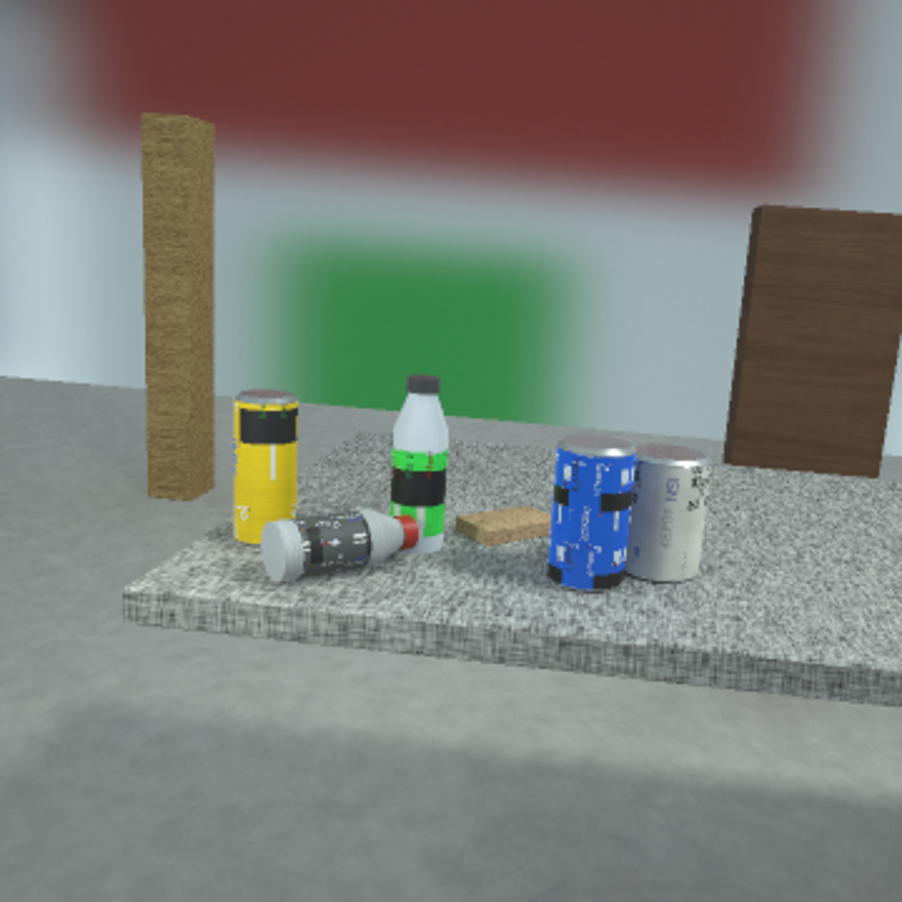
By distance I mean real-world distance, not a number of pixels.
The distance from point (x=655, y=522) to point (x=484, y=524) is 17.6 centimetres.
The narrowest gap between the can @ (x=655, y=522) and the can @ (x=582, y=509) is 0.7 centimetres.
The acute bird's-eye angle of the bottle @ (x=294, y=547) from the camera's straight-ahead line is 56°.
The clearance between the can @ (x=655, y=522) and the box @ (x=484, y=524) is 8.8 centimetres.
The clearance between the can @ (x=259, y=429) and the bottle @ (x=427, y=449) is 8.4 centimetres.
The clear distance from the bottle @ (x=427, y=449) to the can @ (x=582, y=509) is 10.9 centimetres.
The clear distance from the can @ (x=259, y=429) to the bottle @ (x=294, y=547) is 4.8 centimetres.
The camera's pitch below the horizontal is 13°.
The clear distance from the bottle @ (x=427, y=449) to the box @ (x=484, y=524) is 3.1 centimetres.
